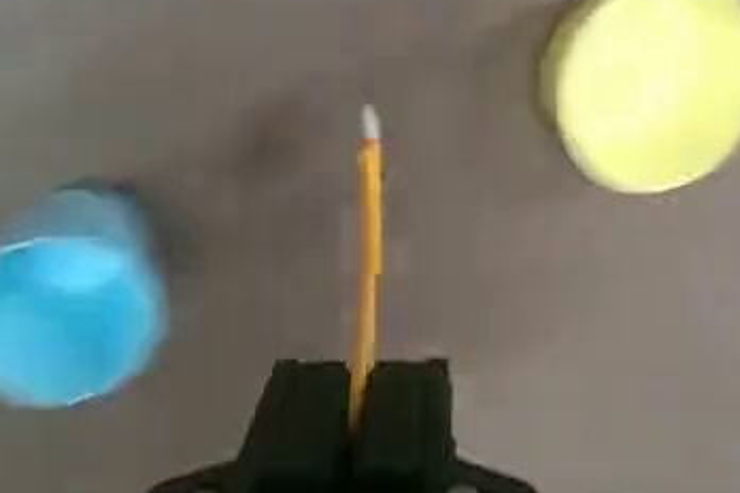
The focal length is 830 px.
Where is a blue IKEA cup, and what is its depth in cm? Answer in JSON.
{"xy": [54, 319], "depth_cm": 38.5}
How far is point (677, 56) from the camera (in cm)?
46.4
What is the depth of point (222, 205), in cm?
41.9
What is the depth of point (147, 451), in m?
0.45
